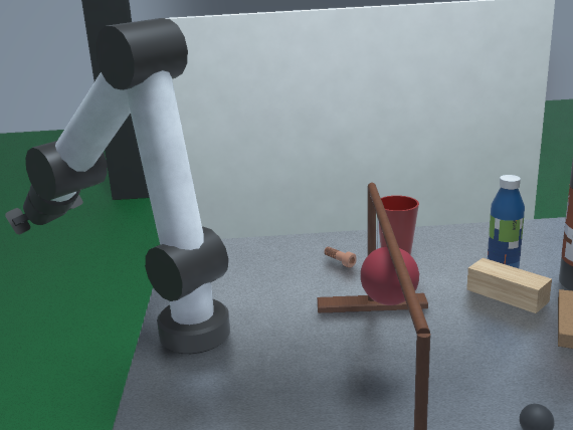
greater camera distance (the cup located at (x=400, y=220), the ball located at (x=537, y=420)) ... The cup
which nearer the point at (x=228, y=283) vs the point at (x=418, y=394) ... The point at (x=418, y=394)
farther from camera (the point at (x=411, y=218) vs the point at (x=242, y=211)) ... The point at (x=242, y=211)
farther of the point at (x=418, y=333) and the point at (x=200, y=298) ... The point at (x=200, y=298)
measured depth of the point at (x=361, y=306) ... 96.3 centimetres
